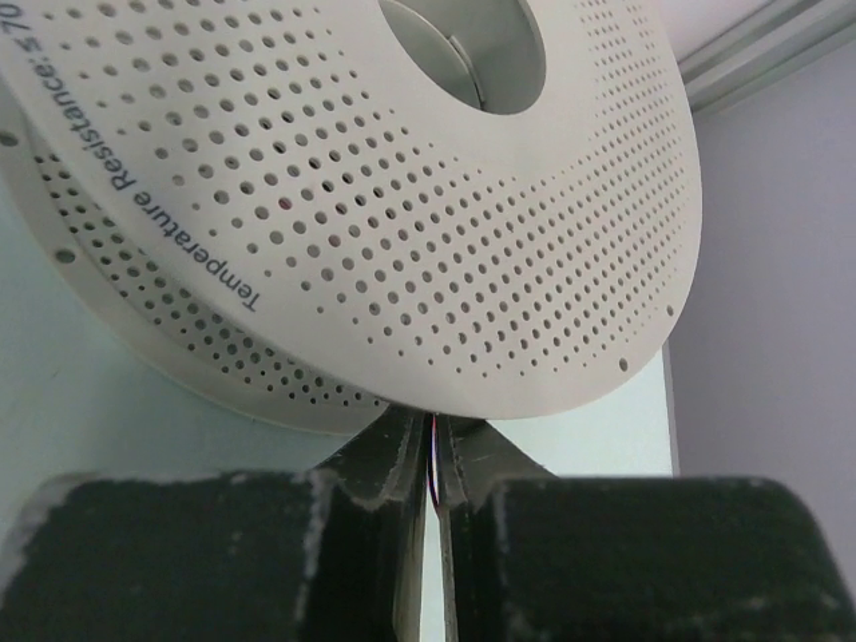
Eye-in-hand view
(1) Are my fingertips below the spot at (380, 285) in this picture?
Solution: yep
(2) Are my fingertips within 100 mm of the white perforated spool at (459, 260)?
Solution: yep
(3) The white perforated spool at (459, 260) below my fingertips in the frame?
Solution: nope
